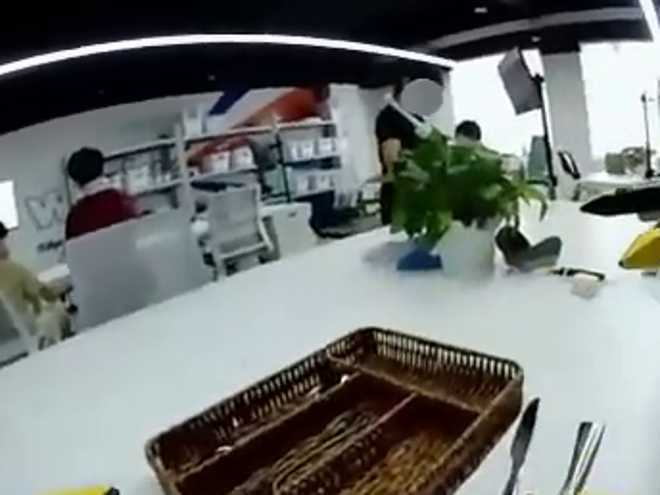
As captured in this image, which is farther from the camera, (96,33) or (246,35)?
(246,35)

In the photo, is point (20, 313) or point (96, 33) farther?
point (96, 33)

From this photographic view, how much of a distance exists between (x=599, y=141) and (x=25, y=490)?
5345 millimetres

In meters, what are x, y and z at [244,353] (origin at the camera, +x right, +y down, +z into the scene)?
(-0.149, 0.181, 0.672)

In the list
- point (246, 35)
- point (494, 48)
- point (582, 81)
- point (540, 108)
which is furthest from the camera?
point (494, 48)

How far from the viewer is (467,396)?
0.431 metres

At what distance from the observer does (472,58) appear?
4.726 m

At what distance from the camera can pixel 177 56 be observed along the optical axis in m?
3.870

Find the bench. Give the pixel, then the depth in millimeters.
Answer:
(98, 400), 569 millimeters

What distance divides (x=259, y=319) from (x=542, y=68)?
16.728ft

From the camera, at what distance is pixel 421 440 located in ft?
1.218

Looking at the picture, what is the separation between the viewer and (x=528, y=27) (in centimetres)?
365.8

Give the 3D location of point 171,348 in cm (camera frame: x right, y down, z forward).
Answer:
(-31.9, 19.4, 75.1)

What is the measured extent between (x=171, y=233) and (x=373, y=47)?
384.2 centimetres

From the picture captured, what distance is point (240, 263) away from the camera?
2.940 m

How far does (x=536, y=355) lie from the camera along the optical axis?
1.630 feet

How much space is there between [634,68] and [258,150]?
428.0cm

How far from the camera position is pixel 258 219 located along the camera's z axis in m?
2.900
